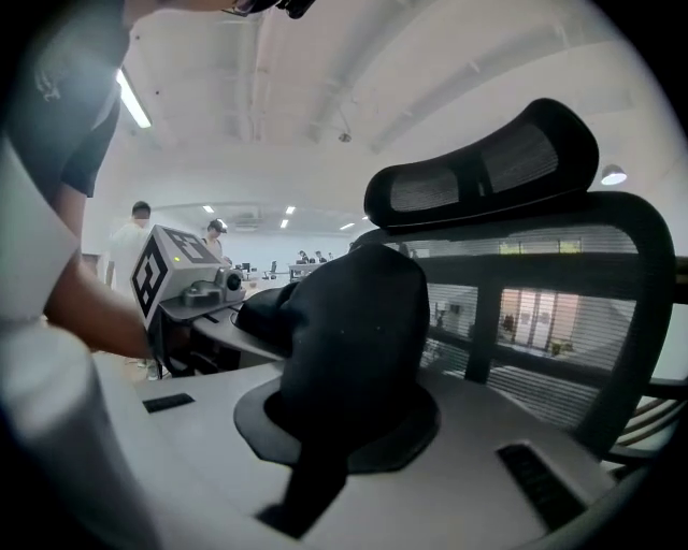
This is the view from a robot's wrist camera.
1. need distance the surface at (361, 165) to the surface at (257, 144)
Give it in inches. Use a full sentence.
The segment joining the surface at (361, 165) and the surface at (257, 144) has a length of 86.4 inches.
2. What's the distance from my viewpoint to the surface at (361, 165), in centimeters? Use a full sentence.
The camera sees the surface at (361, 165) at a depth of 326.7 centimeters.
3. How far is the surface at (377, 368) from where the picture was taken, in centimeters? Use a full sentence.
In this image, the depth of the surface at (377, 368) is roughly 6.8 centimeters.
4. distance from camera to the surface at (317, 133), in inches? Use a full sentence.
The camera is separated from the surface at (317, 133) by 99.4 inches.
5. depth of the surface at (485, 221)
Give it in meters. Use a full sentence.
The range from the camera to the surface at (485, 221) is 0.179 meters.
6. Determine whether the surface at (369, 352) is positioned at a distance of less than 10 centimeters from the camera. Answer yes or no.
yes
